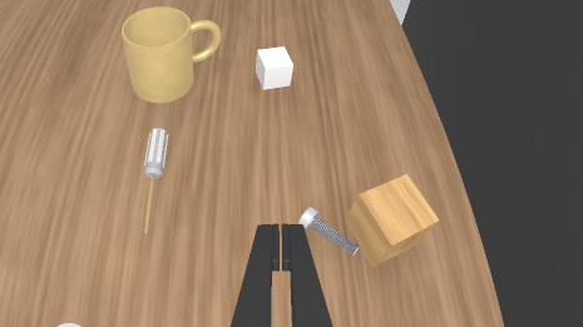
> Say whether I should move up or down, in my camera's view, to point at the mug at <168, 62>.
up
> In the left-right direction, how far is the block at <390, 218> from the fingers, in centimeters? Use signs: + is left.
-8.7
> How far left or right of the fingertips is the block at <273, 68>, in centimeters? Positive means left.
0.5
